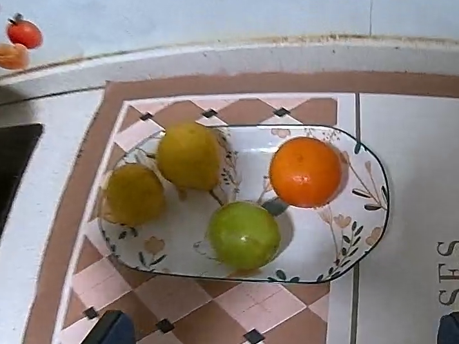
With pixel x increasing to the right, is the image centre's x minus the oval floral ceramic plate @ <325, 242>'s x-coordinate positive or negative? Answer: negative
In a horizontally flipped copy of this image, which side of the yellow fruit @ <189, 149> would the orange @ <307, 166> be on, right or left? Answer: left
